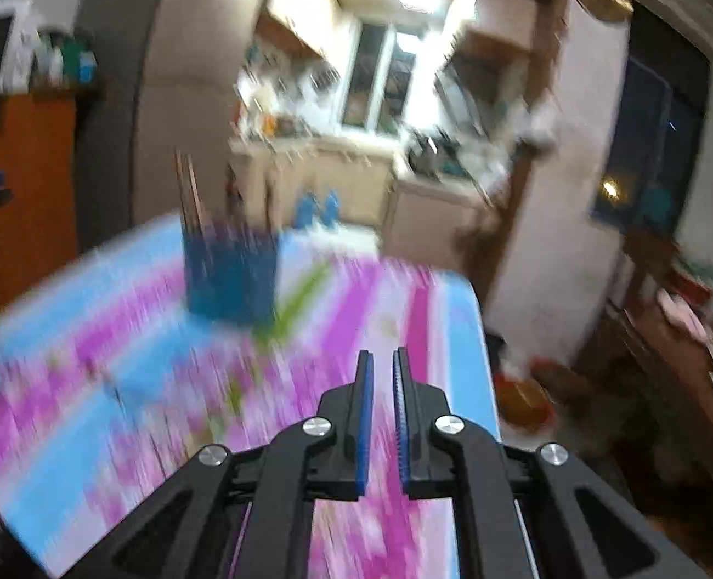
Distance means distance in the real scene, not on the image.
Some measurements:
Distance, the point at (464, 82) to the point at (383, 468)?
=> My estimate is 7.7 ft.
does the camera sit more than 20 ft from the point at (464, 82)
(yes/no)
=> no
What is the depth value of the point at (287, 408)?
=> It's roughly 1.2 ft from the lens.
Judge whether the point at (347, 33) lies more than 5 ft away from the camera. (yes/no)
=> yes
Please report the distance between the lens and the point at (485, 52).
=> Depth: 5.1 ft.
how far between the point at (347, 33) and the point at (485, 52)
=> Approximately 6.7 ft.
